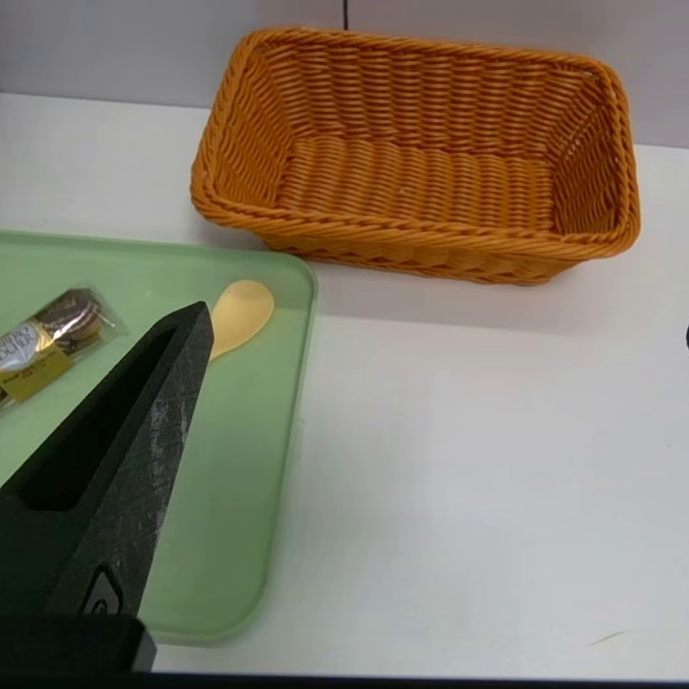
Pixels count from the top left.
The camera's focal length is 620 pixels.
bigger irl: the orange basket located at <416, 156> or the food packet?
orange basket

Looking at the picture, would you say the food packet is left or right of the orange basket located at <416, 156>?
left

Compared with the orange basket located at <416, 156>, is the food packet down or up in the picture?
down

